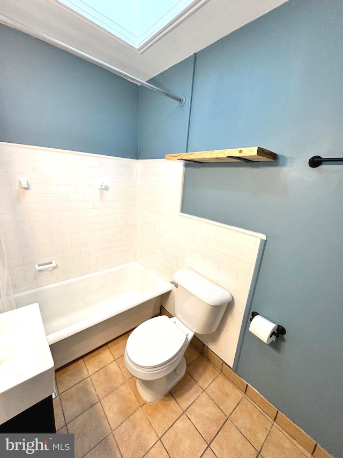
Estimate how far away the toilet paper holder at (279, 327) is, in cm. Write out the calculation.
Endpoints: (251, 315), (285, 334)
Actual size ~ 24.8 cm
Apparent size = sqrt((285 - 251)**2 + (334 - 315)**2) = 39 px
Focal length ~ 180 px
Distance = focal length * actual size / apparent size = 180 * 24.8 / 39 = 114.5 cm
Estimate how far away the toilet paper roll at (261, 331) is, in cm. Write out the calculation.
Endpoints: (250, 322), (276, 337)
Actual size ~ 18.8 cm
Apparent size = sqrt((276 - 250)**2 + (337 - 322)**2) = 30 px
Distance = focal length * actual size / apparent size = 180 * 18.8 / 30 = 112.8 cm
